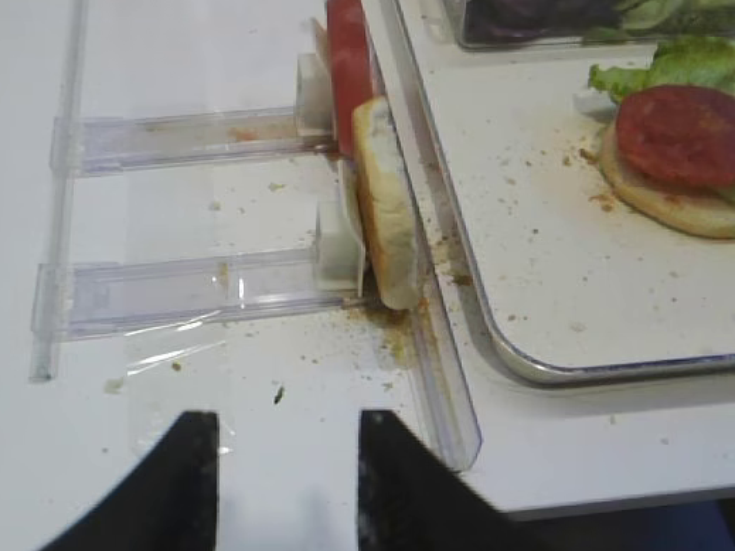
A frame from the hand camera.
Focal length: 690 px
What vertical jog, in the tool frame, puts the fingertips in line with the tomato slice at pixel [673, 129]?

Up 0.023 m

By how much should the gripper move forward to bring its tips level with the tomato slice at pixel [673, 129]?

0.237 m

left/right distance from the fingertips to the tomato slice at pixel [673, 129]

Right 0.188 m

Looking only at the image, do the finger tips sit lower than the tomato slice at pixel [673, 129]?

Yes

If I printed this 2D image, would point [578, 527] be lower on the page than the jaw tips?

Yes

